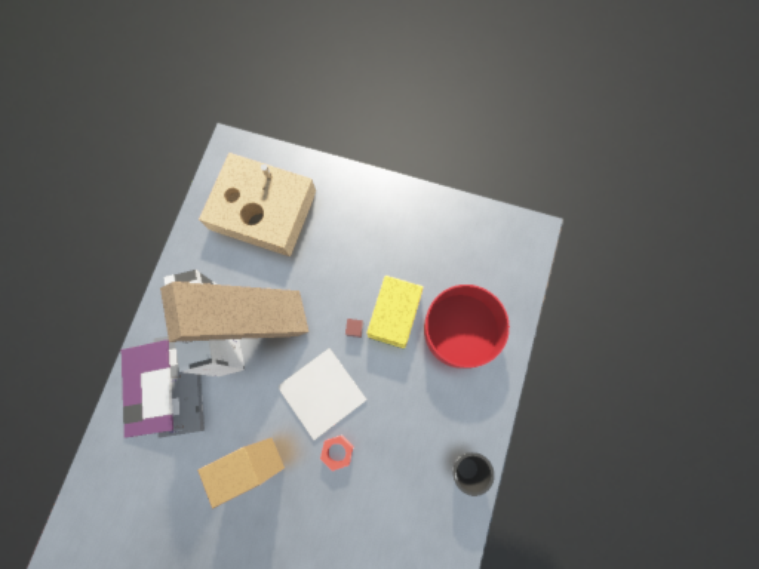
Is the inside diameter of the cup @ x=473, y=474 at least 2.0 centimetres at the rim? yes
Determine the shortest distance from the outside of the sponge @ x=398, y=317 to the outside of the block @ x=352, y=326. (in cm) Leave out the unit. 0.9
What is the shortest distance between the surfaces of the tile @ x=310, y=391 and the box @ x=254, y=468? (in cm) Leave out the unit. 4.5
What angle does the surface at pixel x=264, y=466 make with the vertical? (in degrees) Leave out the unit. 0
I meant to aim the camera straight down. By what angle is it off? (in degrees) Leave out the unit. 13
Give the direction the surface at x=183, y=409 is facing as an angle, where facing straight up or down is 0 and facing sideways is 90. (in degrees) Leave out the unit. 0
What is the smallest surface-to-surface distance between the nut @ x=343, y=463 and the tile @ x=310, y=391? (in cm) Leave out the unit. 1.0
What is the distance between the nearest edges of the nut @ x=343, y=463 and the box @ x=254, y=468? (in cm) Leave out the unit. 5.2
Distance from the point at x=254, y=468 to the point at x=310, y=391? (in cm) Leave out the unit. 15.3
